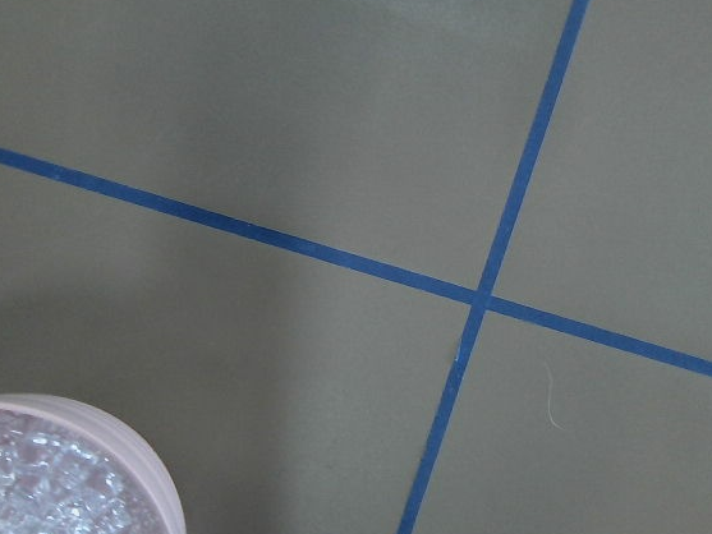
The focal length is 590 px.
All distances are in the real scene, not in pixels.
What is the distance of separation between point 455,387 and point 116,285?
0.773ft

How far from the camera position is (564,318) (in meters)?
0.396

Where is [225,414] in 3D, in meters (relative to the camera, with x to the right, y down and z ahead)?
(-0.088, 0.100, 0.400)

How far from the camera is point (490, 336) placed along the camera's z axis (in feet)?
1.300

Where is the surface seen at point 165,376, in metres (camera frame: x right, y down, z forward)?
(-0.127, 0.073, 0.397)

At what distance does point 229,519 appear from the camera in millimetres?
406

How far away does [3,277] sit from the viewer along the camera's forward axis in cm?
39.1

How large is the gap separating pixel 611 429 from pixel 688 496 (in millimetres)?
74

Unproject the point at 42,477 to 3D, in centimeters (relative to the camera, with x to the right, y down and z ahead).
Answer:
(-18.5, 12.4, 35.0)

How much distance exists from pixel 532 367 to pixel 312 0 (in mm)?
280

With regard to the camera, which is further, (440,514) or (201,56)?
(440,514)

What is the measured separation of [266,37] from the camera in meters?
0.378

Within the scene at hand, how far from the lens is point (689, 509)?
1.339 ft

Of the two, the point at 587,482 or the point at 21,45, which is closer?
the point at 21,45

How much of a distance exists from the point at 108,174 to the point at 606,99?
1.075 ft

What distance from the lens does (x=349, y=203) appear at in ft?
1.271

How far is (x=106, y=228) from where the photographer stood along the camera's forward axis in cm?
38.8

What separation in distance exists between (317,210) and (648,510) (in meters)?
0.309

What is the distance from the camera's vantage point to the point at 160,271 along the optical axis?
0.391m

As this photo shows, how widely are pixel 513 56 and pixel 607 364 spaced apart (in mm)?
214
